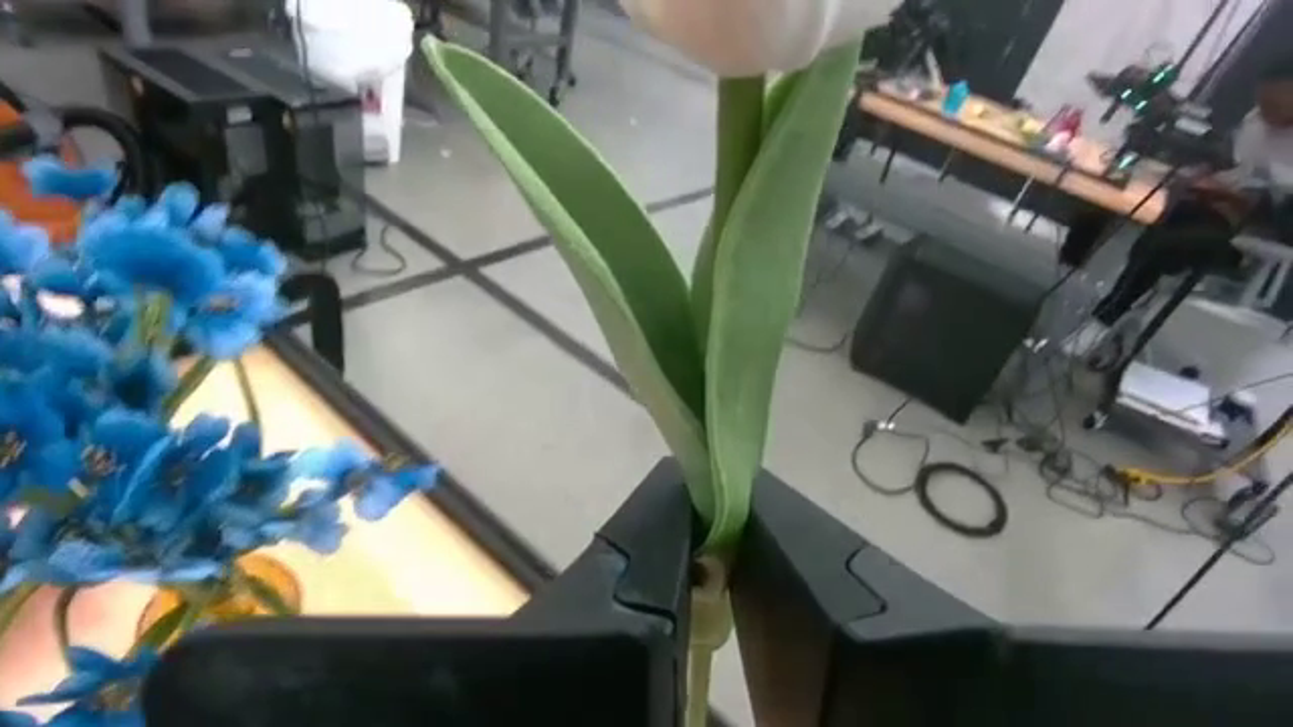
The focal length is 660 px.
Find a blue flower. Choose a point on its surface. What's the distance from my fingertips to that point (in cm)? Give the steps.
Where the fingertips would meet: at (713, 478), depth ≈ 10.9 cm
Blue flower: at (239, 309), depth ≈ 21.8 cm
Forward = object depth - fingertip depth = 21.8 - 10.9 = 10.9 cm
Right of the fingertips ≈ -14.8 cm
Down from the fingertips ≈ -3.8 cm
Distance = √(forward² + right² + down²) = √(10.9² + (-14.8)² + (-3.8)²) = 18.8 cm
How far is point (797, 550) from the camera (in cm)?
7.1
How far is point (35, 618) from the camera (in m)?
0.382
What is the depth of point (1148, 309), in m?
2.754
